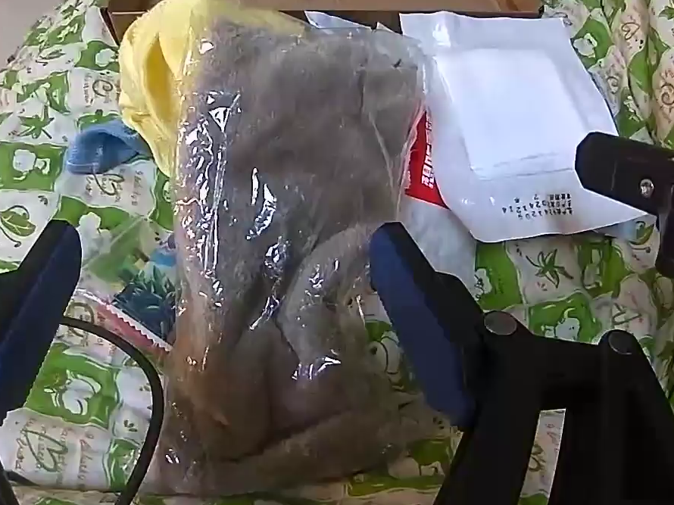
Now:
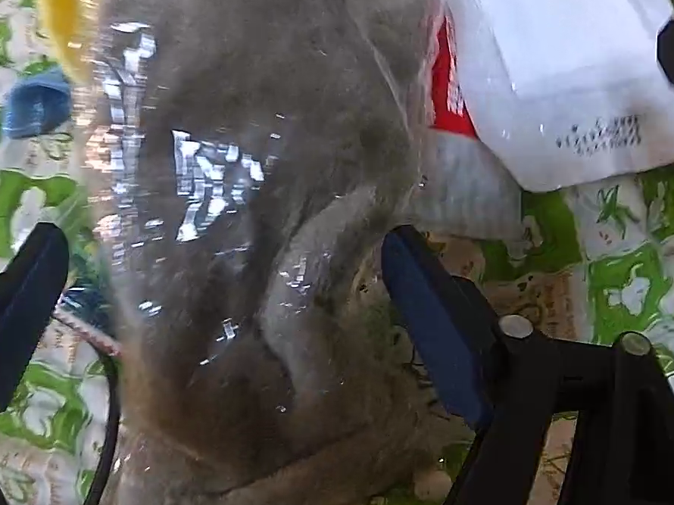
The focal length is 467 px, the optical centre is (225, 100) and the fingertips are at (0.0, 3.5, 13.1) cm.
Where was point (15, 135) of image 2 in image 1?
[75, 170]
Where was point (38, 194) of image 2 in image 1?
[94, 219]
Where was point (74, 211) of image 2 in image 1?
[125, 236]
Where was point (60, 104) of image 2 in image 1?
[117, 151]
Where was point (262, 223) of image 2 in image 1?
[290, 243]
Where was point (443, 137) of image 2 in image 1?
[417, 203]
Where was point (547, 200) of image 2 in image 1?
[496, 252]
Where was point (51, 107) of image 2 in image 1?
[109, 152]
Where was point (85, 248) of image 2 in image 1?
[134, 264]
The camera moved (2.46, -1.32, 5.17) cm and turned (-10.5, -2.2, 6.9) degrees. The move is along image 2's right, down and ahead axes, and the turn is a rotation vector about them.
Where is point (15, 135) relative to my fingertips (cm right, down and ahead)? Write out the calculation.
Same point in image 1: (75, 170)
Lens distortion: too large to triangulate
Depth by eye ≈ 18.8 cm
Right of the camera ≈ -9.1 cm
Down from the camera ≈ 1.5 cm
From the fingertips = (right, down, depth) - fingertips = (-9.1, 1.5, 18.8) - (0.0, 3.5, 13.1) = (-9.1, -2.0, 5.7) cm
Between the fingers? no
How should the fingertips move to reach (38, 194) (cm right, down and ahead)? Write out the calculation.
Same point in image 1: (94, 219)
Lens distortion: too large to triangulate
Depth by eye ≈ 17.1 cm
Right of the camera ≈ -7.4 cm
Down from the camera ≈ 3.7 cm
From the fingertips = (right, down, depth) - fingertips = (-7.4, 3.7, 17.1) - (0.0, 3.5, 13.1) = (-7.4, 0.2, 4.0) cm
Between the fingers? no
